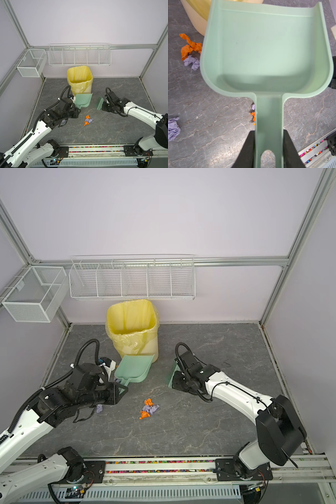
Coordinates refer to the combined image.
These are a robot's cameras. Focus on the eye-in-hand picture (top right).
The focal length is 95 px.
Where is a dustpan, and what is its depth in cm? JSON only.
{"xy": [266, 50], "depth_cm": 12.8}
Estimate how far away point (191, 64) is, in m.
0.254
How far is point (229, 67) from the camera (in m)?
0.122
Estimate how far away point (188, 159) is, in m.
0.221
